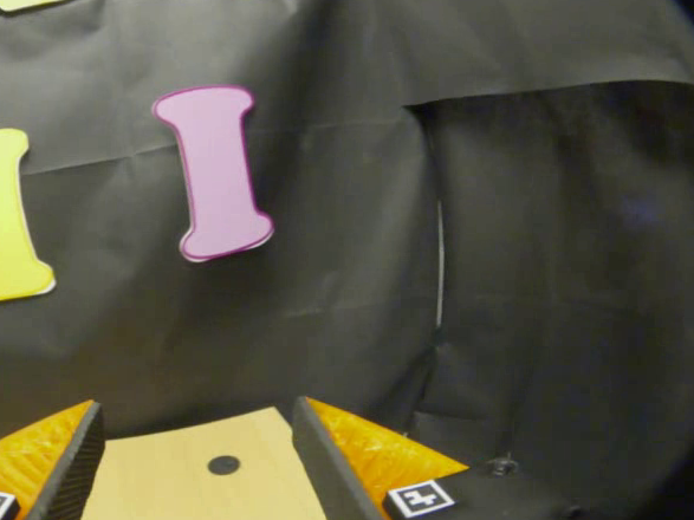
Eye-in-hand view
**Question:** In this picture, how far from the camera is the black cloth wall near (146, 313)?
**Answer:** 657 millimeters

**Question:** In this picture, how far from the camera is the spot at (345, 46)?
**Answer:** 880 millimeters

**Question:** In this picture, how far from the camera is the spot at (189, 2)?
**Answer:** 711 millimeters

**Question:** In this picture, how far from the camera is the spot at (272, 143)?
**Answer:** 763 millimeters

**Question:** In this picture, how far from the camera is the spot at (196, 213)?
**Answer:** 678 millimeters

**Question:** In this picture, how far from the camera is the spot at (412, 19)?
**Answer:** 827 millimeters

